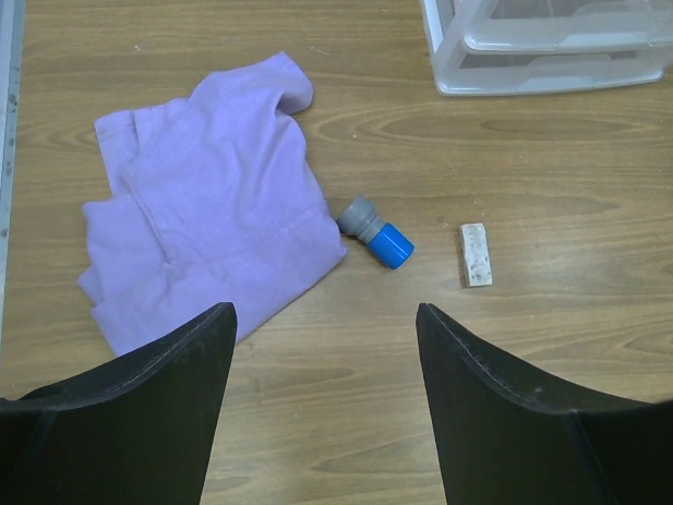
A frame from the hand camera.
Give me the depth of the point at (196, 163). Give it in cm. 34.2 centimeters, roughly.
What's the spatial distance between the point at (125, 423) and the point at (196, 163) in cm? roughly 29.4 centimeters
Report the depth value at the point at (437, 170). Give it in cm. About 38.8 centimeters.
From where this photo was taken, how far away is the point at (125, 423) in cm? Maybe 7.7 centimeters.
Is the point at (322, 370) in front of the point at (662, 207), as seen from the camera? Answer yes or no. yes
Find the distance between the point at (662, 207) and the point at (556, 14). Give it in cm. roughly 22.2 centimeters
